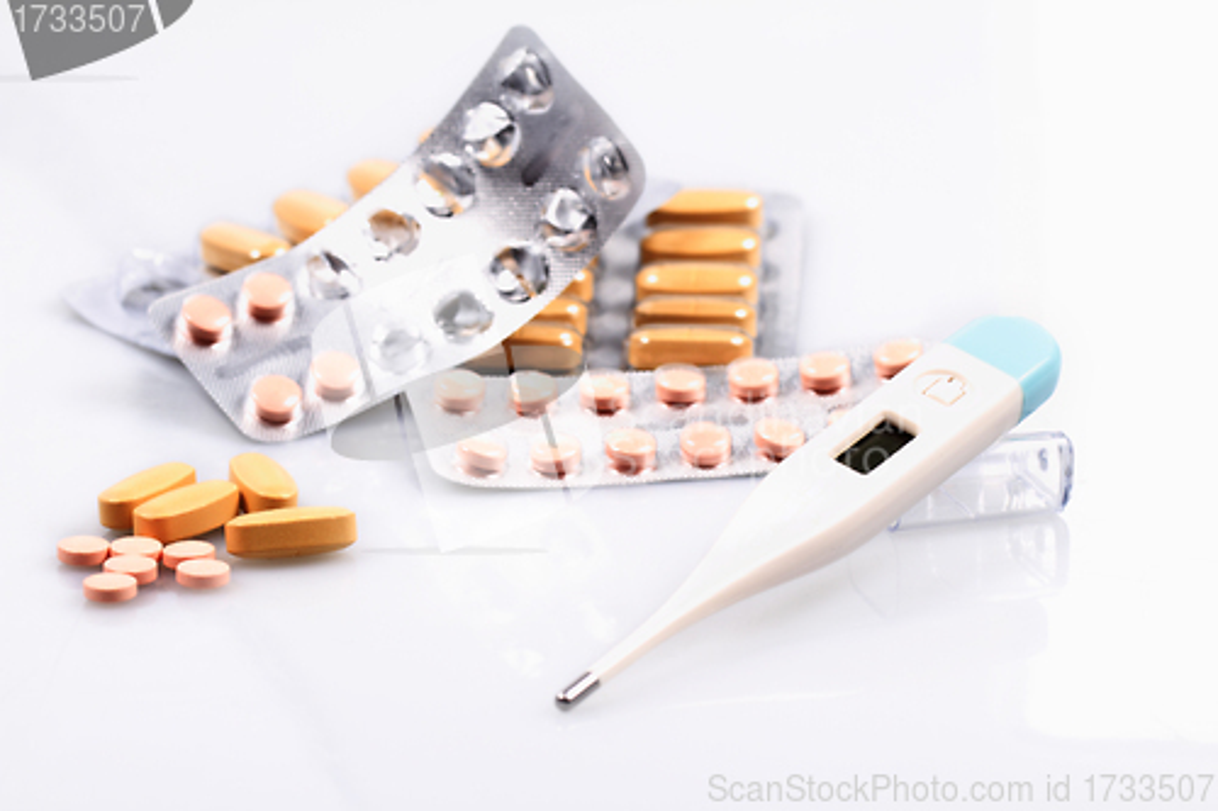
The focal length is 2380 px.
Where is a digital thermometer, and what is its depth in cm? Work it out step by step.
Pixel: (858, 473)
Edges: (561, 702), (1048, 337)
Size in the image = sqrt((1048 - 561)^2 + (702 - 337)^2) = 609 px
True size: about 9.8 cm
Distance = focal length * true size / size in the image = 2380 * 9.8 / 609 = 38.3 cm
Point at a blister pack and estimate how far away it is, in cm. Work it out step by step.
Pixel: (417, 256)
Edges: (213, 398), (612, 125)
Size in the image = sqrt((612 - 213)^2 + (398 - 125)^2) = 483 px
True size: about 9.3 cm
Distance = focal length * true size / size in the image = 2380 * 9.3 / 483 = 45.8 cm
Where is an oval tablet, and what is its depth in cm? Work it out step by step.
Pixel: (291, 532)
Edges: (225, 539), (354, 527)
Size in the image = sqrt((354 - 225)^2 + (539 - 527)^2) = 130 px
True size: about 2.1 cm
Distance = focal length * true size / size in the image = 2380 * 2.1 / 130 = 38.4 cm
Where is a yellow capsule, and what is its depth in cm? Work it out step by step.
Pixel: (688, 347)
Edges: (627, 347), (751, 344)
Size in the image = sqrt((751 - 627)^2 + (347 - 344)^2) = 124 px
True size: about 2.4 cm
Distance = focal length * true size / size in the image = 2380 * 2.4 / 124 = 46.1 cm
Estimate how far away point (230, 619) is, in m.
0.38
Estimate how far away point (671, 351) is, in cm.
45.3
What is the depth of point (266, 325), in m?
0.45
